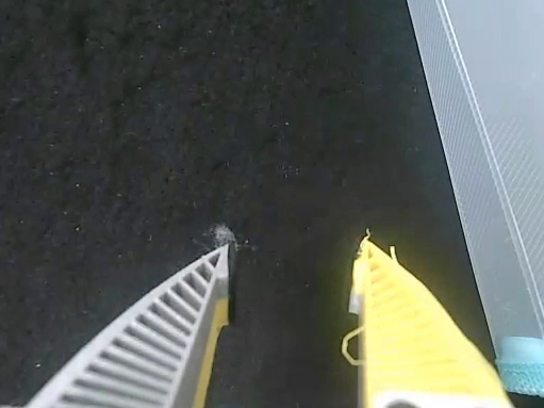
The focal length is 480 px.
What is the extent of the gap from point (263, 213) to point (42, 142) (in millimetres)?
89

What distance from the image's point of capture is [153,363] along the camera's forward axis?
9.2 centimetres

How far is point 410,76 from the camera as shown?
0.624 ft

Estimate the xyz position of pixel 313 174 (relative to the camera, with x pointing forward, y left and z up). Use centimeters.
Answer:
(18.1, -1.6, 1.1)

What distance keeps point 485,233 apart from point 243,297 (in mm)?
89

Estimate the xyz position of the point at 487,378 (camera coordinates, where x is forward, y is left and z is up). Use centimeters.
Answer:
(8.1, -3.6, -2.9)

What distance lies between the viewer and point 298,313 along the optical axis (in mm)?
169

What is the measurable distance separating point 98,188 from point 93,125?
2.6 centimetres

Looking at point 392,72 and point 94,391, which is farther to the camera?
point 392,72

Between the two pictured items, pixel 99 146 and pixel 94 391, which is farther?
pixel 99 146

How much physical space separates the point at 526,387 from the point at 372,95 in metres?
0.114

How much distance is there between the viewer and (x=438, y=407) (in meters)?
0.074

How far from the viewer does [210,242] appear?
6.90 inches

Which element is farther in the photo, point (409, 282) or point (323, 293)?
point (323, 293)

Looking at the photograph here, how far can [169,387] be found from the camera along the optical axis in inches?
3.42

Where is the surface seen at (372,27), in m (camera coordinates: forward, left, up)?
(0.196, -0.041, 0.072)

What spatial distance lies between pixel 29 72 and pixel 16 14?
28mm

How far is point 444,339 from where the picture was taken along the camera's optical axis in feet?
0.299

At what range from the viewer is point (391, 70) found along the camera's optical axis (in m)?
0.191

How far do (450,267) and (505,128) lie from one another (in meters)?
0.054

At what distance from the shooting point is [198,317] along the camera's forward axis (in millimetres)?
105
